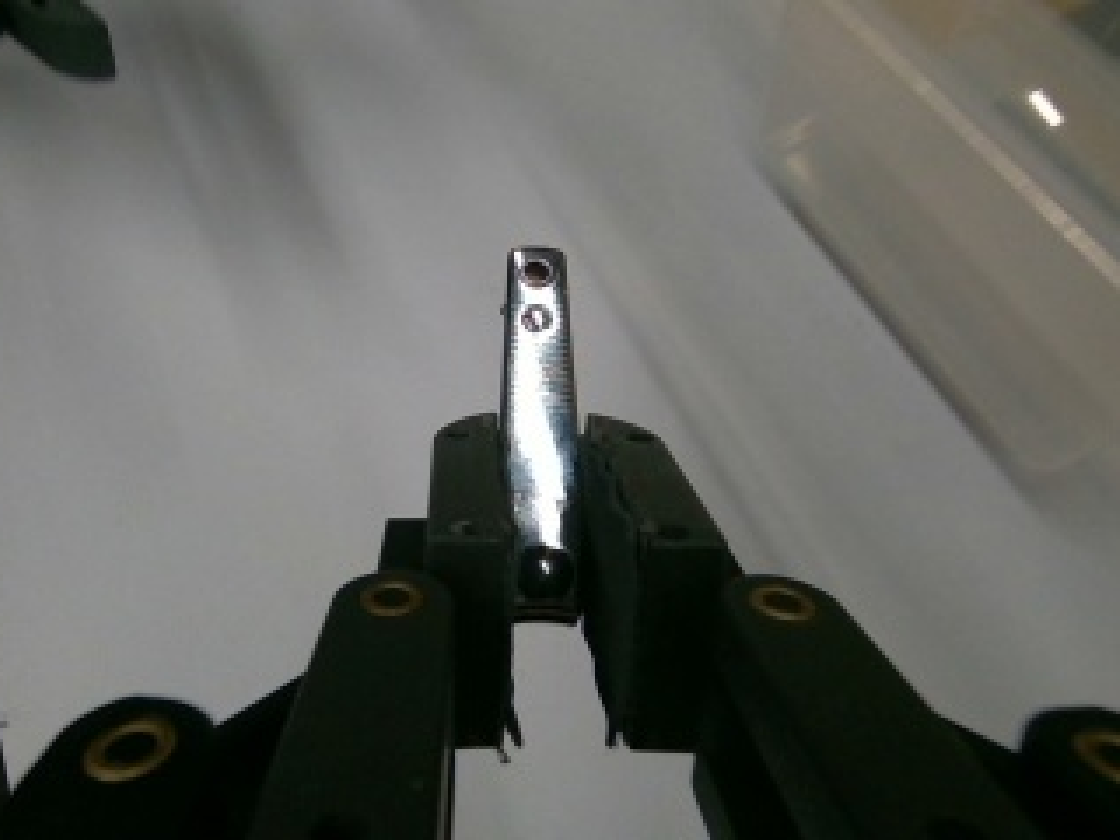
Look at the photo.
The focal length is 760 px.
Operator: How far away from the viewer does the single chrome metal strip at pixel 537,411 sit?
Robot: 0.094 m from the camera.
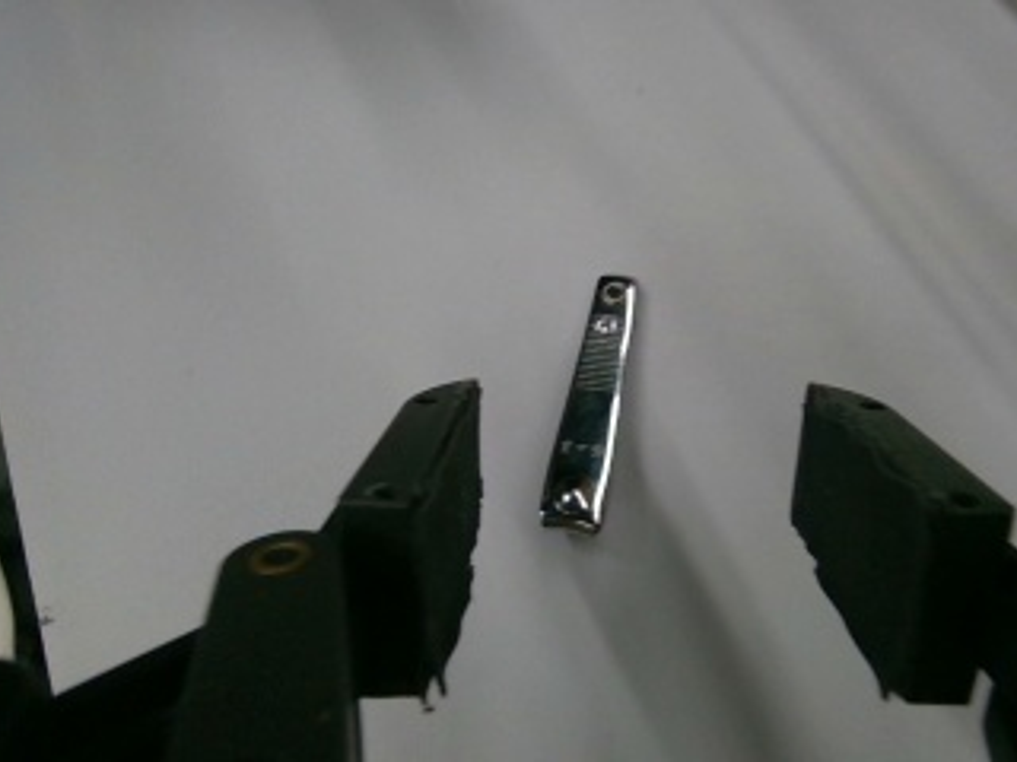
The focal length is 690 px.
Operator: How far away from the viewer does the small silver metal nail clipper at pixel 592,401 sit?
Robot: 0.143 m from the camera.
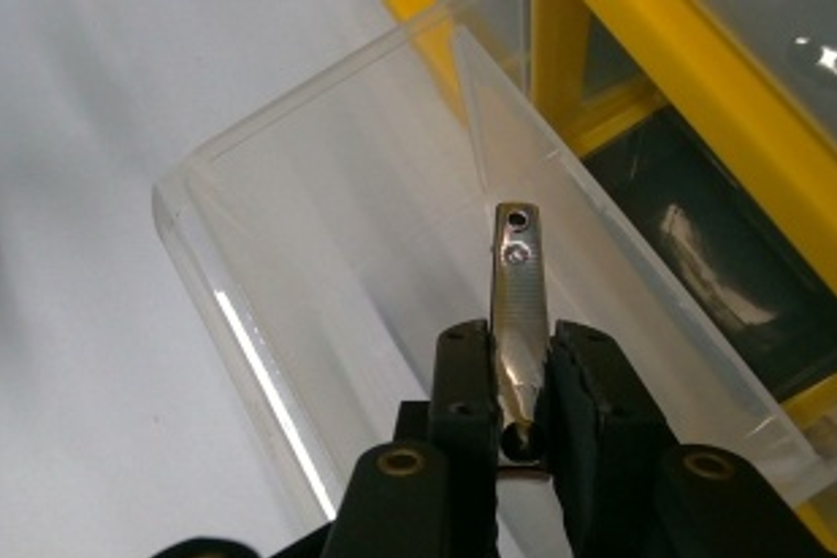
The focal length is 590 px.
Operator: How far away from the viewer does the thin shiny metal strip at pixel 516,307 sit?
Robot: 0.093 m from the camera.
